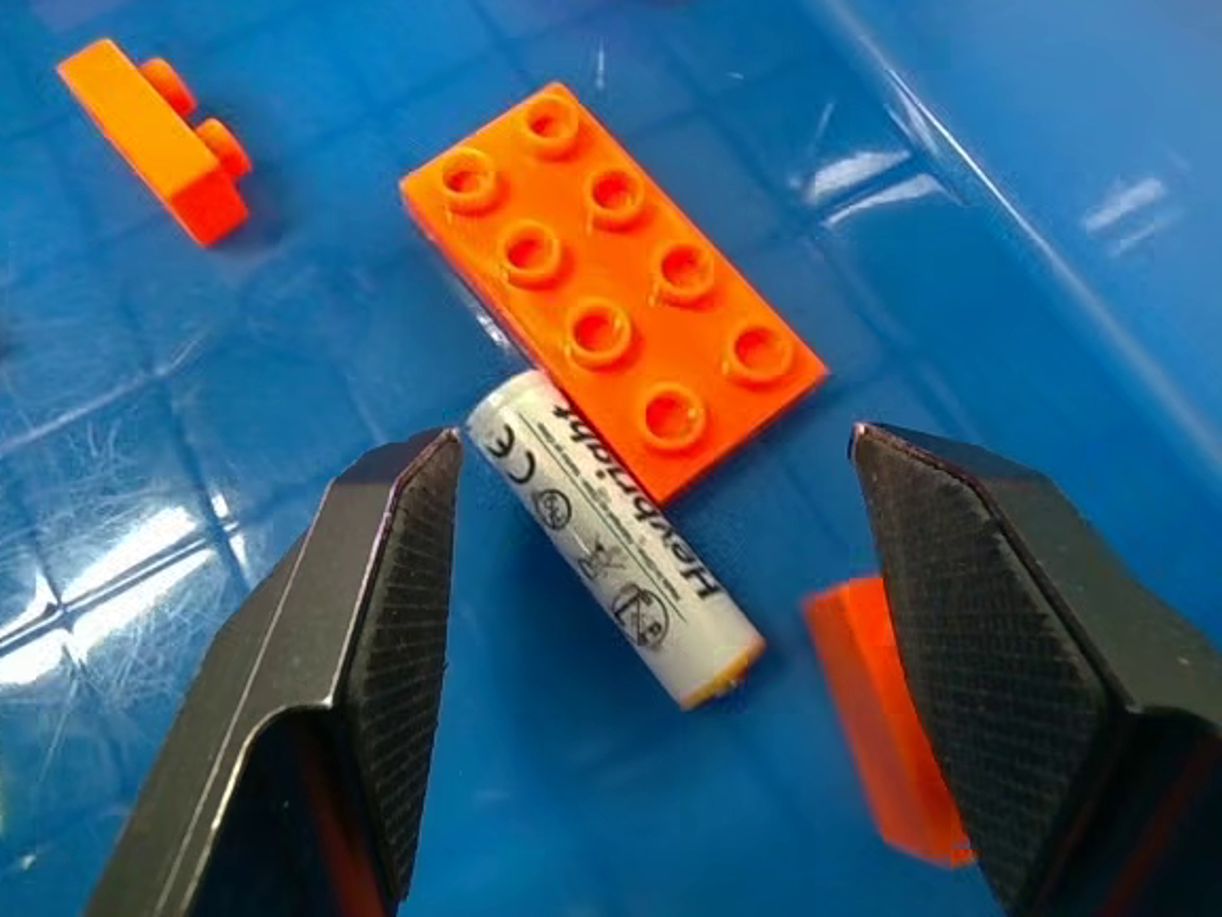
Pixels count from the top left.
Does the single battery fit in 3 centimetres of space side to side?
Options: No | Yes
Yes
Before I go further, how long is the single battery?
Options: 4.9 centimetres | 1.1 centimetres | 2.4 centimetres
4.9 centimetres
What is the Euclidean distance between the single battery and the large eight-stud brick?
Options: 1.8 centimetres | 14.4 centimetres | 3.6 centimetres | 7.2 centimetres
3.6 centimetres
